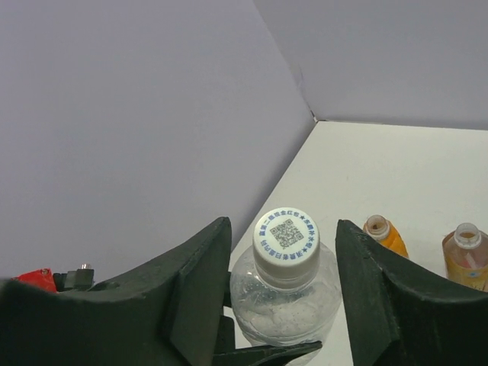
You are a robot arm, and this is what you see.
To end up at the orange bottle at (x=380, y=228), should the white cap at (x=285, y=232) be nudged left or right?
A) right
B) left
A
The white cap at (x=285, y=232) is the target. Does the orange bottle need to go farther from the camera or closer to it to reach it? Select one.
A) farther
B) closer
B
